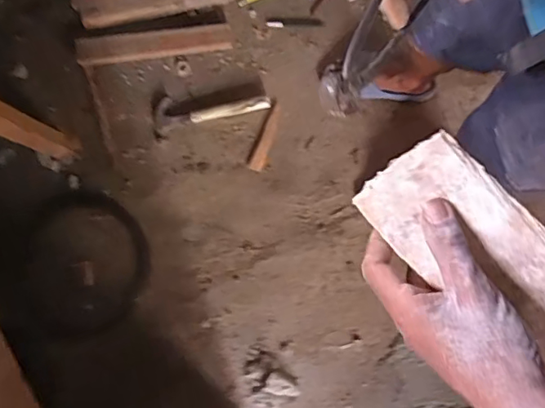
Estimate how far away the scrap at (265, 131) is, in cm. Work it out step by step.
Opposite edges: (277, 101), (254, 172)
True size ≈ 18.2 cm
Size in pixels = √((277 − 254)² + (172 − 101)²) = 75 px
Focal length ≈ 530 px
Distance from the camera = focal length × true size ÷ size in pixels = 530 × 18.2 ÷ 75 = 128.6 cm
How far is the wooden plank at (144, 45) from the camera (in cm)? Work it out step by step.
Opposite edges: (76, 53), (233, 36)
True size ≈ 39.0 cm
Size in pixels = √((233 − 76)² + (53 − 36)²) = 158 px
Distance from the camera = focal length × true size ÷ size in pixels = 530 × 39.0 ÷ 158 = 130.8 cm
